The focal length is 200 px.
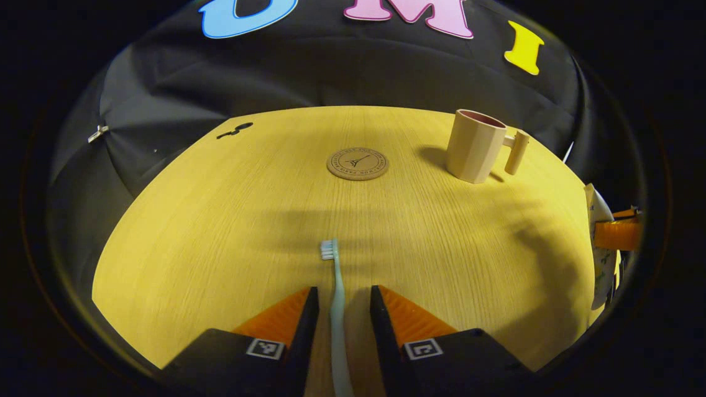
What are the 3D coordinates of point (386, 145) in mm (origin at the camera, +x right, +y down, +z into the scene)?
(62, -112, 352)

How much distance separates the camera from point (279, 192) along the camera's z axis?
251 mm

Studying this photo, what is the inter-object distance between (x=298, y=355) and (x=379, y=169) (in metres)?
0.265

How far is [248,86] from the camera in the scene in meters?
0.459

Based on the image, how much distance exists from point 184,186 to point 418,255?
0.388m

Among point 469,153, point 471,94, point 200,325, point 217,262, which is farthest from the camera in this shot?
point 471,94

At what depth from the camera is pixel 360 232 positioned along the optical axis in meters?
0.200

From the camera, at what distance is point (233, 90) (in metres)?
0.455

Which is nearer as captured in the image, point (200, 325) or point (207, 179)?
point (200, 325)

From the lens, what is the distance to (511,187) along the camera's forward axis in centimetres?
26.1

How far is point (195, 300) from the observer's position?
12.2 centimetres

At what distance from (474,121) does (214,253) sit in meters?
0.348

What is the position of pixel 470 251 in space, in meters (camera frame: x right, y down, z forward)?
(0.123, 0.060, 0.174)

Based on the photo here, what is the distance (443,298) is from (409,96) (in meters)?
0.587

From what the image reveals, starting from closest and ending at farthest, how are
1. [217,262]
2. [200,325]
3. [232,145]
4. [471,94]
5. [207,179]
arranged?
[200,325] < [217,262] < [207,179] < [232,145] < [471,94]

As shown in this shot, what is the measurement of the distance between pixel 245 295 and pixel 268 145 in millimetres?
333

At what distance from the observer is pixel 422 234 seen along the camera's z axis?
19.7cm

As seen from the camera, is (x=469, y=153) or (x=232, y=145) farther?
(x=232, y=145)

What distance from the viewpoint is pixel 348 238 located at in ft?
0.636

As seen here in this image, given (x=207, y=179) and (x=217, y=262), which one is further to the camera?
(x=207, y=179)

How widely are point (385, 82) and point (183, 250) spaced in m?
0.624

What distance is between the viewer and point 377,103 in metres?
0.547

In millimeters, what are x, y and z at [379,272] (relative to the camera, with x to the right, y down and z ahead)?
(24, 73, 161)
